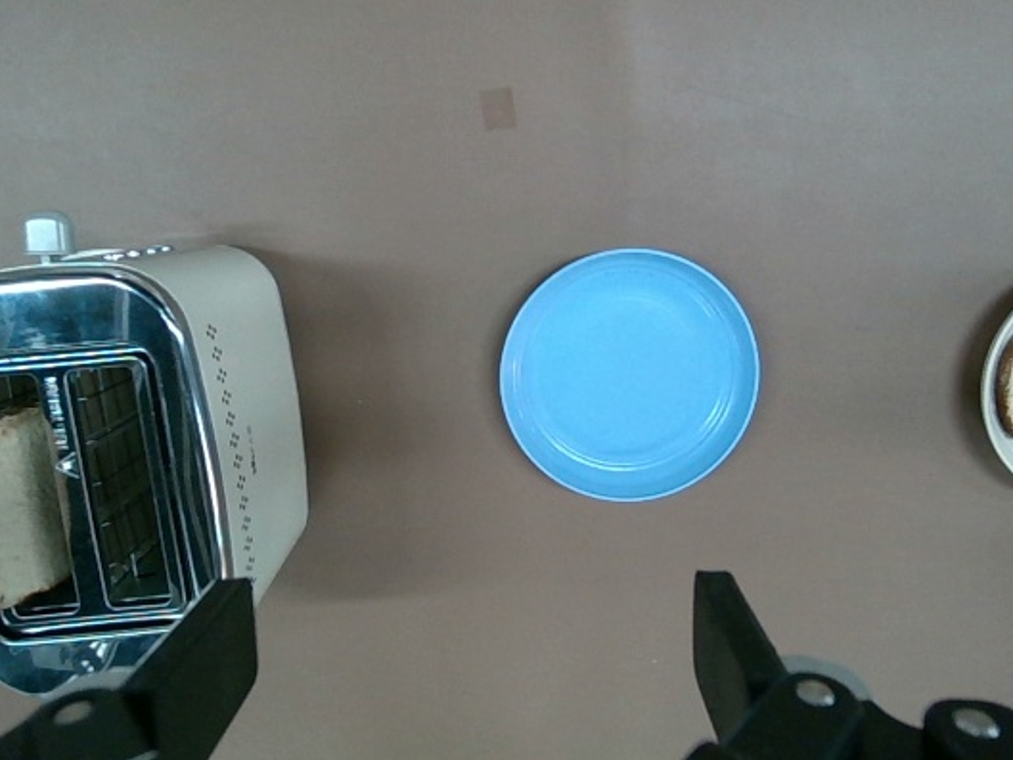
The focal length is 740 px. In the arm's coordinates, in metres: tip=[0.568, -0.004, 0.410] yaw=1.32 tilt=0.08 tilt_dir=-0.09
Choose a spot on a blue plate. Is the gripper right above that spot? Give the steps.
Blue plate: at (629, 370)
Spot straight below the gripper: (506, 300)
Gap right in the picture ~ 0.094 m
Gap up in the picture ~ -0.057 m
Picture right, in the arm's axes = (cos(yaw), sin(yaw)) = (cos(1.32), sin(1.32)) = (0.248, 0.969)
Picture up, in the arm's axes = (-sin(yaw), cos(yaw)) = (-0.969, 0.248)
Move = gap right * picture right + gap up * picture up = 0.094 * (0.248, 0.969) + (-0.057) * (-0.969, 0.248) = (0.079, 0.077) m
Target = tip + move = (0.568, -0.004) + (0.079, 0.077) = (0.647, 0.073) m
Distance to move = sqrt(0.079**2 + 0.077**2) = 0.110 m
Lined up (within 0.02 m)? 0.110 >= 0.02, so no
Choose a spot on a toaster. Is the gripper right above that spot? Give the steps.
Toaster: at (152, 351)
Spot straight below the gripper: (506, 300)
Gap right in the picture ~ -0.185 m
Gap up in the picture ~ 0.006 m, ignoring height (the point only appears below the landing spot because of the viewpoint)
Picture right, in the arm's axes = (cos(yaw), sin(yaw)) = (cos(1.32), sin(1.32)) = (0.248, 0.969)
Picture up, in the arm's axes = (-sin(yaw), cos(yaw)) = (-0.969, 0.248)
Move = gap right * picture right + gap up * picture up = -0.185 * (0.248, 0.969) + 0.006 * (-0.969, 0.248) = (-0.052, -0.178) m
Target = tip + move = (0.568, -0.004) + (-0.052, -0.178) = (0.516, -0.182) m
Distance to move = sqrt((-0.052)**2 + (-0.178)**2) = 0.185 m
Lined up (within 0.02 m)? 0.185 >= 0.02, so no
